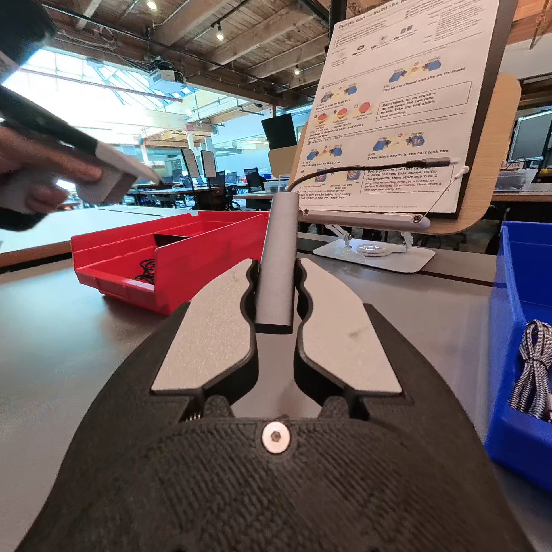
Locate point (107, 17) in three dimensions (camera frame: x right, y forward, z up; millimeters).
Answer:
(-2767, 3800, 4243)

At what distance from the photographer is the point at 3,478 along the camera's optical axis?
153 millimetres

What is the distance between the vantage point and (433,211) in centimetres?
33.7

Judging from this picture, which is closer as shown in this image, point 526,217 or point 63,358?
point 63,358

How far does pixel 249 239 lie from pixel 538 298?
1.378 feet

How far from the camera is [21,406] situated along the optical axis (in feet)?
0.667

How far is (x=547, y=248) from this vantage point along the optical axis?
278 millimetres

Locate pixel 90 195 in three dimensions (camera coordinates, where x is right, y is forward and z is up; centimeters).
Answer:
(-18.1, 22.6, 7.9)

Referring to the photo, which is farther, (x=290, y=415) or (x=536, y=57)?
(x=536, y=57)

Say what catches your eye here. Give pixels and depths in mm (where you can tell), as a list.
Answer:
- table (74, 343): 282 mm
- grey hub (276, 262): 133 mm
- braided cable (534, 367)
- blue bin (513, 433): 116 mm

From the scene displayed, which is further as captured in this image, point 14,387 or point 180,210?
point 180,210

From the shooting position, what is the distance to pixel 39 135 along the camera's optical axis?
0.649ft

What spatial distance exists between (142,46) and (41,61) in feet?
5.717

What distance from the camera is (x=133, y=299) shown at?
0.316 m

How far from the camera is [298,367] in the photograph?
75 mm

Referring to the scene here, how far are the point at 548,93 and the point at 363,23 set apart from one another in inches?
307.20

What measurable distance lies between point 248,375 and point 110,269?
0.447 meters

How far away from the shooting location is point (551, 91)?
4.828m
